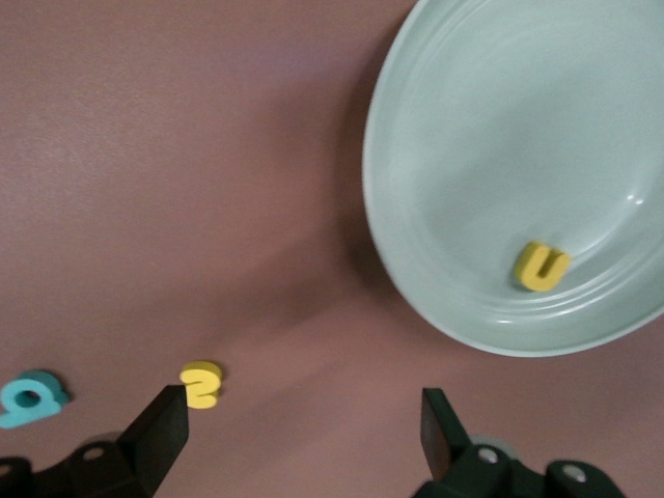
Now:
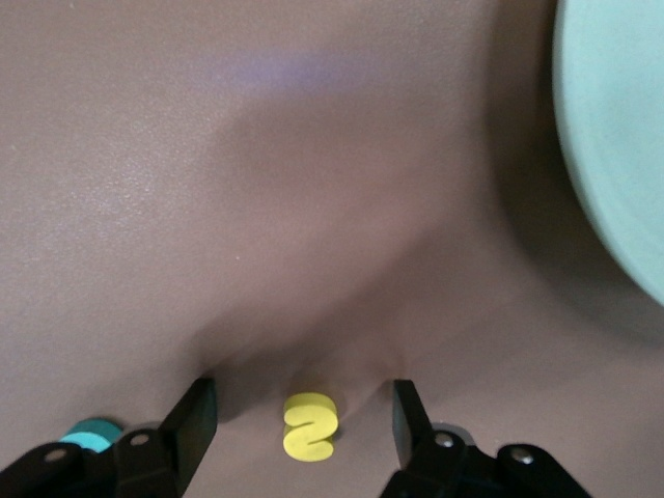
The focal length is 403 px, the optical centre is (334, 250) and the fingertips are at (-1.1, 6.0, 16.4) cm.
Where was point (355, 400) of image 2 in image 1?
[235, 371]
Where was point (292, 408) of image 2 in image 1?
[188, 370]
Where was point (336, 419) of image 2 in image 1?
[219, 382]
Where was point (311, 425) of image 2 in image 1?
[200, 384]
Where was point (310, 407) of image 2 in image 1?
[201, 371]
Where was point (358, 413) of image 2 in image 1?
[237, 379]
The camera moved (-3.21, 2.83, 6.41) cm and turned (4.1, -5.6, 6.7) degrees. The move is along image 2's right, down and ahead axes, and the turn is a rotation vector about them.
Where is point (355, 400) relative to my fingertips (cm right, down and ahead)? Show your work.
Same point in image 1: (235, 371)
Lens distortion: small
With the camera's turn undone = (235, 371) rotated by (-4.1, 5.6, -6.7) degrees = (290, 409)
Disparity in x = 290 - 355 = -65 px
Pixels from centre = 290 - 334 = -44 px
Depth = (focal length * move right - pixels from centre * move ahead) / disparity = (403 * (-3.21) - (-44) * 6.41) / (-65) = (-1293.63 - (-282.04)) / (-65) = -1011.59 / (-65) = 15.6 cm
Right of the camera = (x - centre x) * depth / focal length = (355 - 334) * 15.6 / 403 = 0.8 cm
Down from the camera = (y - centre y) * depth / focal length = (400 - 250) * 15.6 / 403 = 5.8 cm
Offset = (right, down, depth) - fingertips = (0.8, 5.8, 15.6) - (-1.1, 6.0, 16.4) = (1.9, -0.2, -0.8) cm
Would the fingertips close on that exact spot? yes
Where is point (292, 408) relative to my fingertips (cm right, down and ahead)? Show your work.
Same point in image 1: (188, 370)
Lens distortion: small
With the camera's turn undone = (188, 370) rotated by (-4.1, 5.6, -6.7) degrees = (244, 412)
Disparity in x = 244 - 292 = -48 px
Pixels from centre = 244 - 334 = -90 px
Depth = (focal length * move right - pixels from centre * move ahead) / disparity = (403 * (-3.21) - (-90) * 6.41) / (-48) = (-1293.63 - (-576.9)) / (-48) = -716.73 / (-48) = 14.9 cm
Right of the camera = (x - centre x) * depth / focal length = (292 - 334) * 14.9 / 403 = -1.6 cm
Down from the camera = (y - centre y) * depth / focal length = (408 - 250) * 14.9 / 403 = 5.8 cm
Offset = (right, down, depth) - fingertips = (-1.6, 5.8, 14.9) - (-1.1, 6.0, 16.4) = (-0.5, -0.2, -1.5) cm
Would the fingertips close on that exact spot? yes
